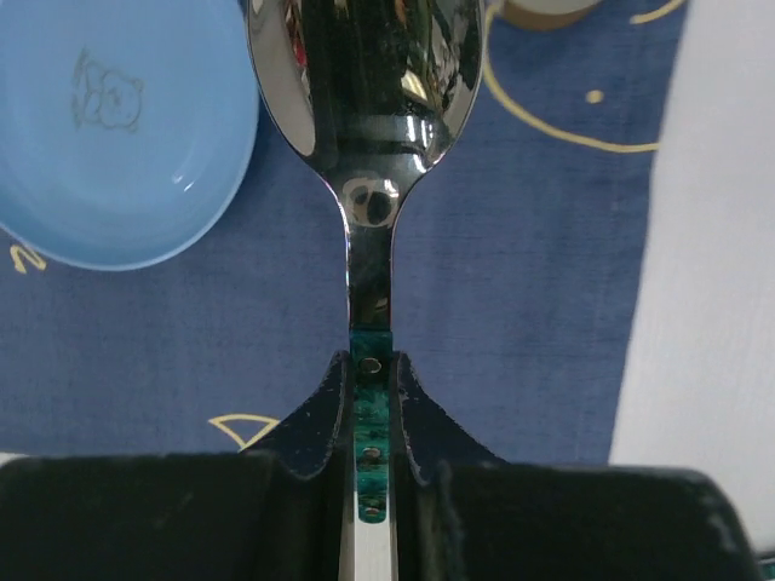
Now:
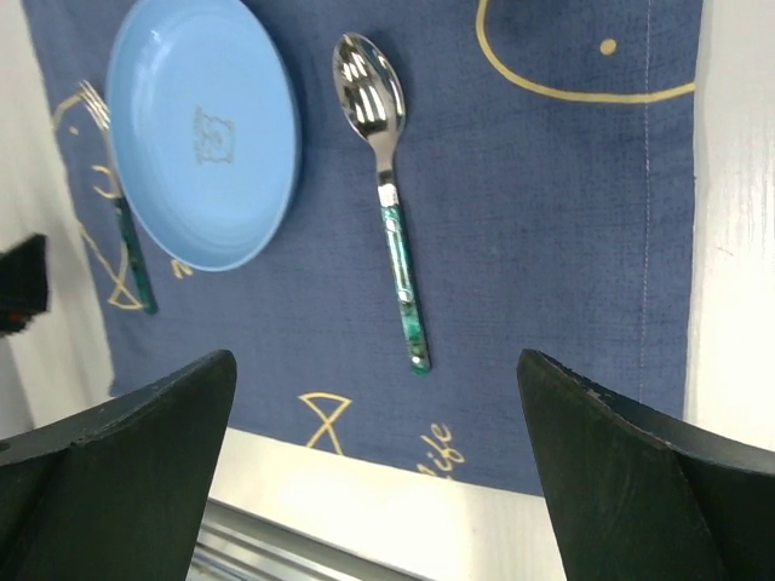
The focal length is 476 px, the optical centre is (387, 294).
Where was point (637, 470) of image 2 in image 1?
on the gripper
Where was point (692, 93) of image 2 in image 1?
[654, 152]
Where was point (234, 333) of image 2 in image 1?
[115, 347]
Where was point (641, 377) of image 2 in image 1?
[585, 387]
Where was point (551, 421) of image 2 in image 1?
on the gripper
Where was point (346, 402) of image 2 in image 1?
[273, 423]
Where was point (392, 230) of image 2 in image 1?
hidden
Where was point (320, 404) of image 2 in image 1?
[237, 428]
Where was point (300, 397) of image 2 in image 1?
[211, 421]
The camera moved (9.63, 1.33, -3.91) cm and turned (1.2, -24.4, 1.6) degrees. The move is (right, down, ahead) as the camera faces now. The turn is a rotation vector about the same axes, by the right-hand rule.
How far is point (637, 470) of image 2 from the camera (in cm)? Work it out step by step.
Same point in image 1: it moves with the camera, so can't triangulate
Depth ≈ 8.1 cm
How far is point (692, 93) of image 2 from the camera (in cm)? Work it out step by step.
Same point in image 1: (654, 152)
Lens distortion: small
With the camera's turn undone = (654, 152) rotated by (-1.2, 24.4, -1.6) degrees = (1023, 85)
Parallax in x = 1023 − 692 = 331 px
Pixels from centre = 1023 − 387 = 636 px
Depth = (focal length × move right − pixels from centre × move ahead) ÷ parallax = (476 × 9.63 − 636 × (-3.91)) ÷ 331 = (4583.88 − (-2486.76)) ÷ 331 = 7070.64 ÷ 331 = 21.4 cm
